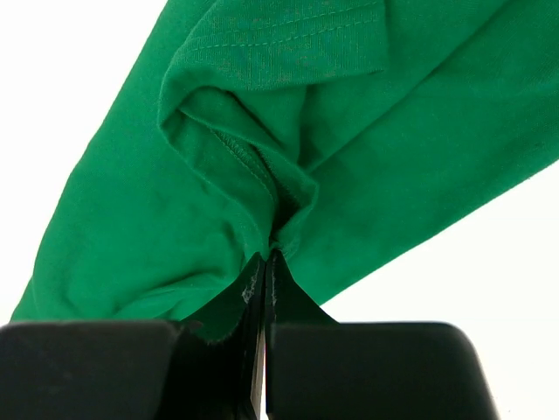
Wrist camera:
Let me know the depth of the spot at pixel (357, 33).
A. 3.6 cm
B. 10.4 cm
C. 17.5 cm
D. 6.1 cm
B.
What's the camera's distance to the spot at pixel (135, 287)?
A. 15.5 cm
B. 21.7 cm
B.
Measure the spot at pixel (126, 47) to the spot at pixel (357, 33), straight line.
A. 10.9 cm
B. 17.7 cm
A.
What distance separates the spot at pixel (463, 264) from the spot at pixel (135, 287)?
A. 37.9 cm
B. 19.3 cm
B.
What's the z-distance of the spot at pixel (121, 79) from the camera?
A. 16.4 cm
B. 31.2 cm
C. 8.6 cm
A.
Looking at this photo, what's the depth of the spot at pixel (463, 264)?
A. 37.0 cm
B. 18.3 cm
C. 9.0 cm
B.
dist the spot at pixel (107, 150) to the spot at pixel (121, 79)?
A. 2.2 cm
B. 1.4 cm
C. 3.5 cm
C.
